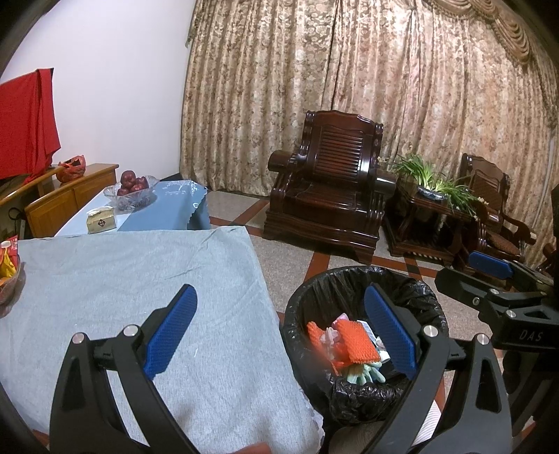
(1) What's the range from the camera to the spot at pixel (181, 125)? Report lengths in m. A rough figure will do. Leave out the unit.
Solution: 2.2
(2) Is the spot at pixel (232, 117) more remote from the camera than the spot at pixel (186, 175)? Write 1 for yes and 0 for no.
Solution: 0
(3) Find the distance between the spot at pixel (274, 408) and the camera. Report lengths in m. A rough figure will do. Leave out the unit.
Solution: 0.2
